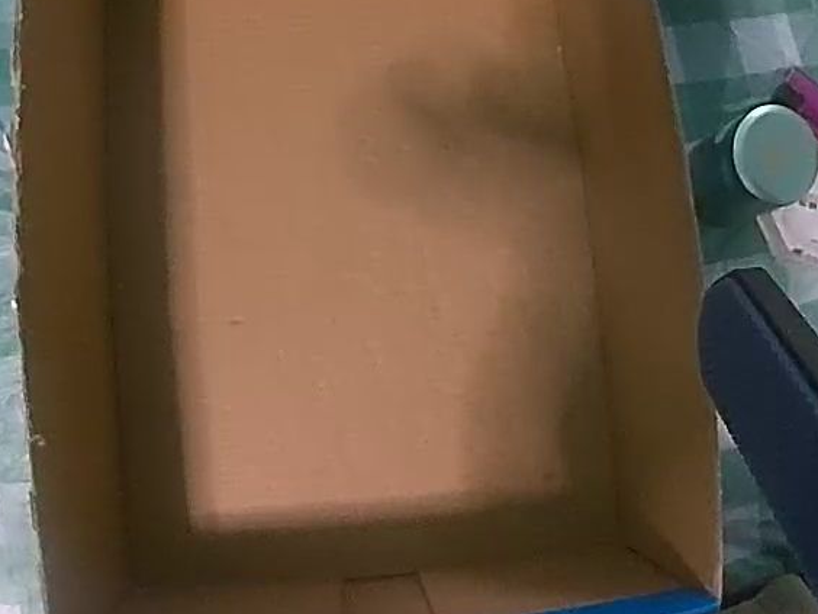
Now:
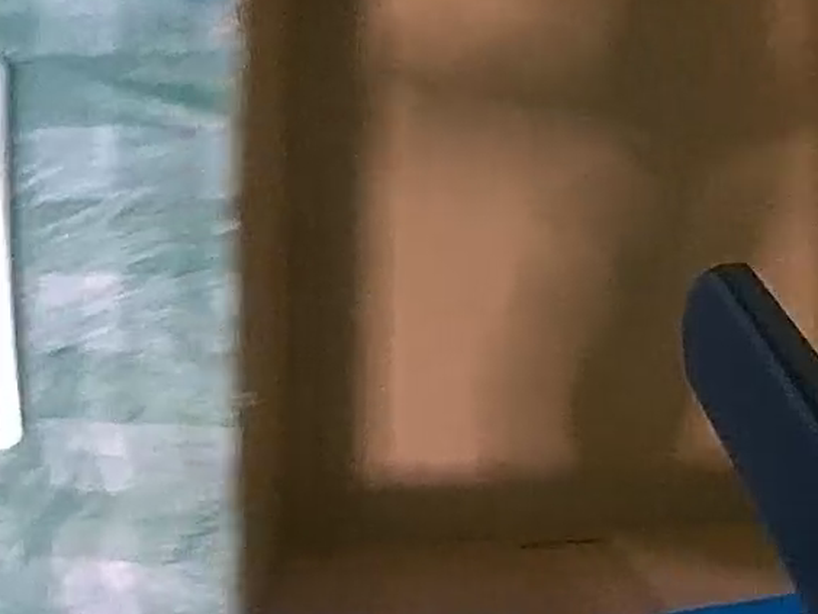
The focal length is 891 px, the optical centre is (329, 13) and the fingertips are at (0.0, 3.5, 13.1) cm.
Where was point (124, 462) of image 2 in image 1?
out of view
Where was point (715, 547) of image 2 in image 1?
[513, 576]
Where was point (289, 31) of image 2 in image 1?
[97, 146]
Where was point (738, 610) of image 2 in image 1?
out of view
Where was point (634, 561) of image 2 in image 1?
[428, 587]
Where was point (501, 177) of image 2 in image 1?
[290, 261]
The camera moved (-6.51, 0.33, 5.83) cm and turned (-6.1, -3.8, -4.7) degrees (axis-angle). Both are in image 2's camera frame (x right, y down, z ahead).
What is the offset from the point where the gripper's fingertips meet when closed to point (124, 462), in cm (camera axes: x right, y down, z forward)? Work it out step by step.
In image 1: out of view, so can't triangulate
Estimated depth ≈ 31.2 cm
Right of the camera ≈ -8.1 cm
Down from the camera ≈ 17.6 cm
From the fingertips = (right, down, depth) - fingertips = (-8.1, 17.6, 31.2) - (0.0, 3.5, 13.1) = (-8.1, 14.1, 18.1) cm
Between the fingers? no
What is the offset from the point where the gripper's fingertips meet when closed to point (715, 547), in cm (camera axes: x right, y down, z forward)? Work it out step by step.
In image 1: (513, 576)
Lens distortion: too large to triangulate
Estimated depth ≈ 26.9 cm
Right of the camera ≈ 14.6 cm
Down from the camera ≈ 20.1 cm
From the fingertips = (right, down, depth) - fingertips = (14.6, 20.1, 26.9) - (0.0, 3.5, 13.1) = (14.6, 16.6, 13.8) cm
Between the fingers? no
